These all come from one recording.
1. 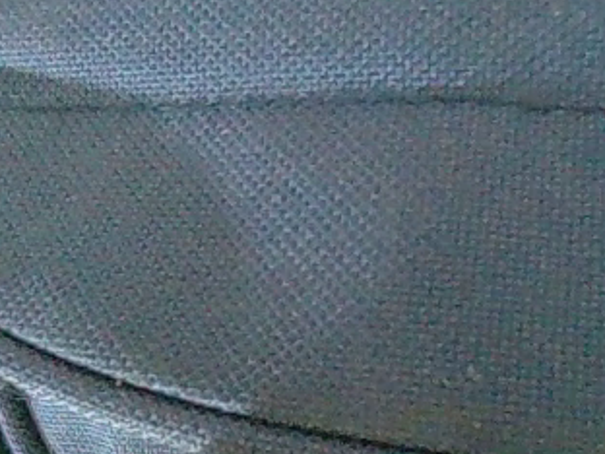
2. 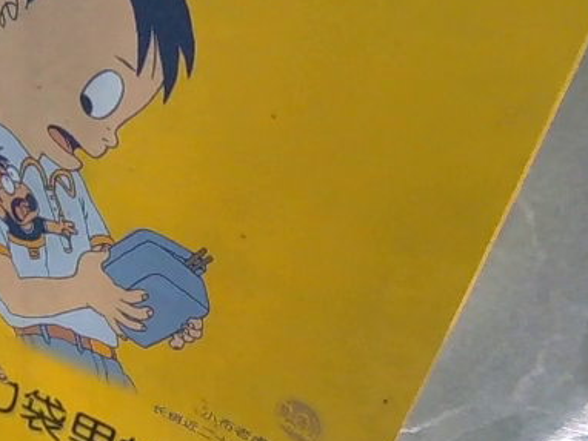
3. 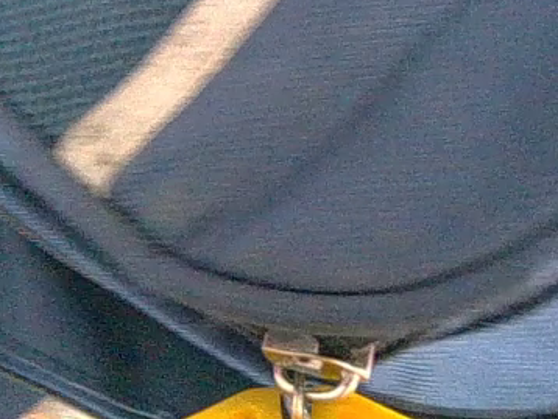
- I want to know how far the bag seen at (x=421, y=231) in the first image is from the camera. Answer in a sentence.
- The distance from the camera to the bag seen at (x=421, y=231) in the first image comes out to 2.8 in.
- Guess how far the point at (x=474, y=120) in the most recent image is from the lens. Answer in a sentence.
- Looking through the camera, the point at (x=474, y=120) in the most recent image is about 3.3 in away.
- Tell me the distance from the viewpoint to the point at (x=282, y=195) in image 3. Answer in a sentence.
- Along the camera's viewing axis, the point at (x=282, y=195) in image 3 is 3.4 in out.
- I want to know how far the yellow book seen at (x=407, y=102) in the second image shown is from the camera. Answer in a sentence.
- The z-distance from the camera to the yellow book seen at (x=407, y=102) in the second image shown is 3.3 in.
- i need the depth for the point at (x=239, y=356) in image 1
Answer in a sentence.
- From where the picture was taken, the point at (x=239, y=356) in image 1 is about 2.8 in away.
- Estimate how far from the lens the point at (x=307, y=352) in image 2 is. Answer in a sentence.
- The camera sees the point at (x=307, y=352) in image 2 at a depth of 4.2 in.
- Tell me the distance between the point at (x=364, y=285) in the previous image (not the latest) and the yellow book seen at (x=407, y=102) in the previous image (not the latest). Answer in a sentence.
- The point at (x=364, y=285) in the previous image (not the latest) and the yellow book seen at (x=407, y=102) in the previous image (not the latest) are 1.2 in apart.
